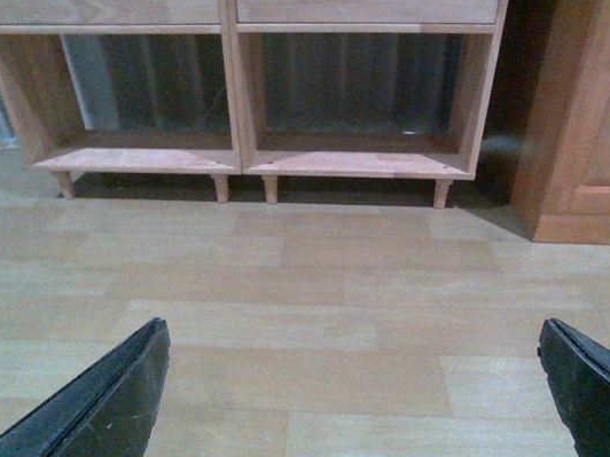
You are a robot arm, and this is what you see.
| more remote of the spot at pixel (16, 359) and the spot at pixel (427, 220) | the spot at pixel (427, 220) |
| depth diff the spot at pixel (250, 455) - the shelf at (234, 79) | -440 mm |
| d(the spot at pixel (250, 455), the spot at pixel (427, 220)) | 725 mm |
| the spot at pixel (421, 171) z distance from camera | 1175 mm |
